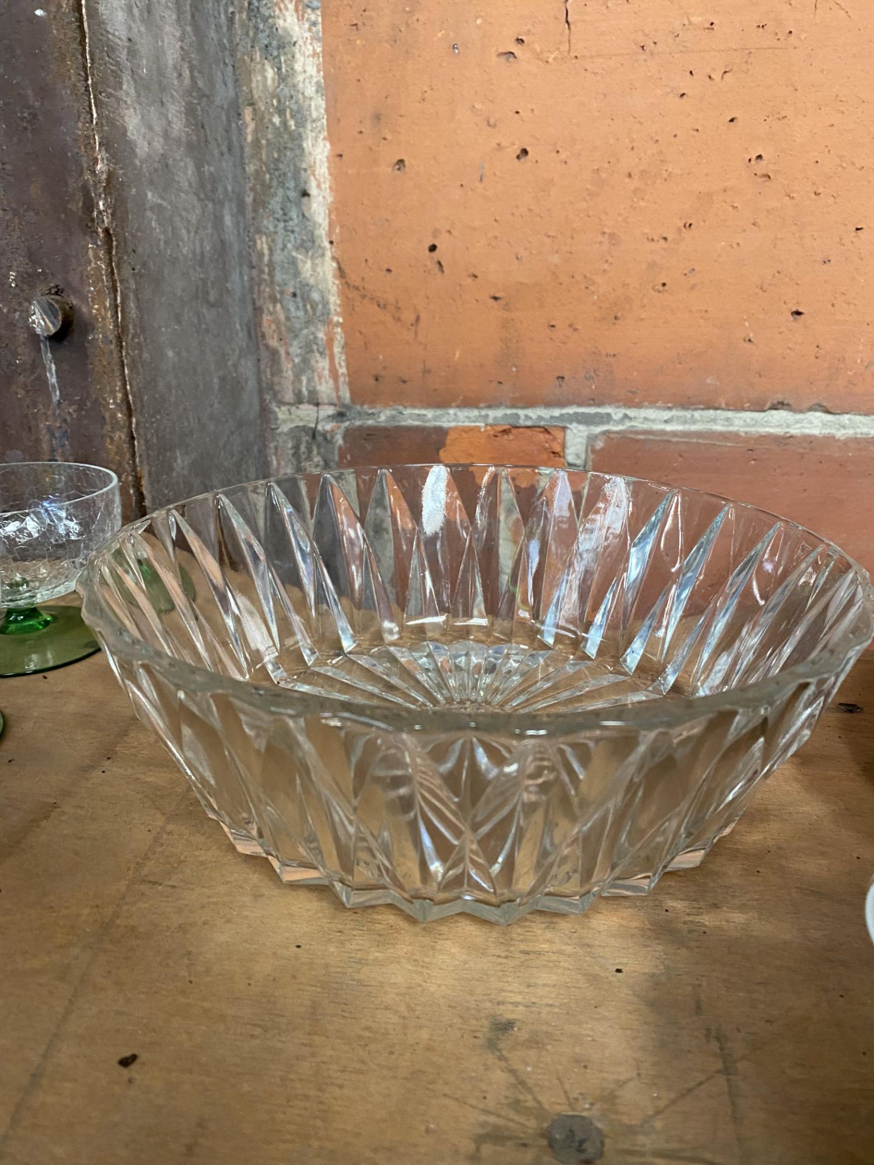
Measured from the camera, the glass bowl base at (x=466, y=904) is 31.6 centimetres away.
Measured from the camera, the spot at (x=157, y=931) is 31.9 centimetres away.
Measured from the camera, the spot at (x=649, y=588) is 46.1 centimetres away.
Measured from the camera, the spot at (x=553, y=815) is 29.4 centimetres away.
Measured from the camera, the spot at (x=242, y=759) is 30.1 centimetres away.
